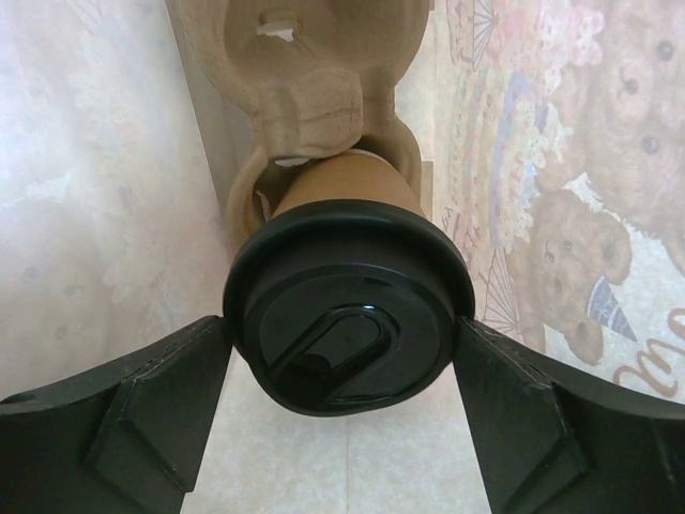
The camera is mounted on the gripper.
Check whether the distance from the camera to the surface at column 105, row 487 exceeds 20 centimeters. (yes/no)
no
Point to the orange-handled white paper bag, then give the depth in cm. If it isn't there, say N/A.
N/A
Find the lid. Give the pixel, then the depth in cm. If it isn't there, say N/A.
column 343, row 312, 12.5 centimeters
